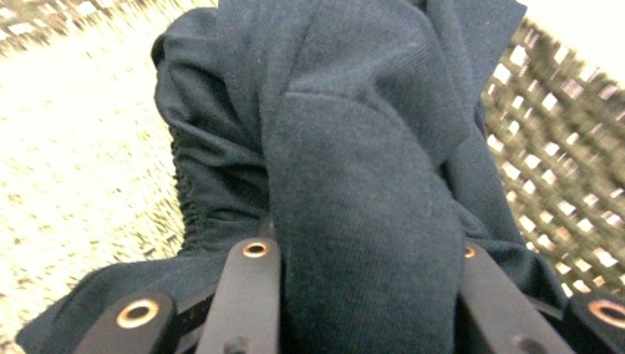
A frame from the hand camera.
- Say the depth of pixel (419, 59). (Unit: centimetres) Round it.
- around 7 centimetres
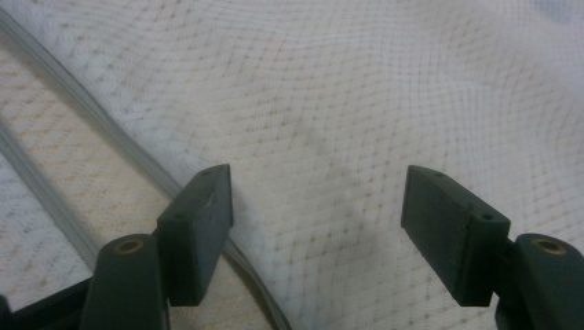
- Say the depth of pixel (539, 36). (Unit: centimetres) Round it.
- around 22 centimetres
